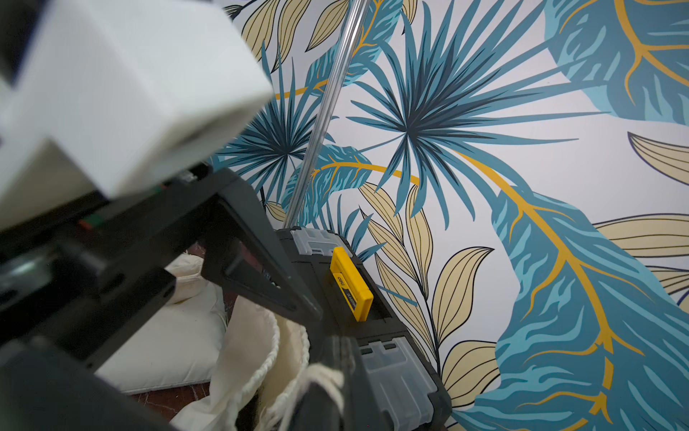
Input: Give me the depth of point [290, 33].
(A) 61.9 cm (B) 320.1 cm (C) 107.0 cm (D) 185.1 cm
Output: (A) 61.9 cm
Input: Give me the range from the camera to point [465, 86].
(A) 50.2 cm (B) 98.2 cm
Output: (A) 50.2 cm
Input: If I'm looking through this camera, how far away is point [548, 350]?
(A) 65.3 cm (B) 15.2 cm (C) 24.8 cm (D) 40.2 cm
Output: (D) 40.2 cm
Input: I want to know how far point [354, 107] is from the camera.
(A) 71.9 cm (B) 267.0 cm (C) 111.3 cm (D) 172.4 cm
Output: (A) 71.9 cm
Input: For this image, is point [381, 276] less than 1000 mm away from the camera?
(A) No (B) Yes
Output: (B) Yes
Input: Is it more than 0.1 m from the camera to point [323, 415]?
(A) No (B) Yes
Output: (A) No
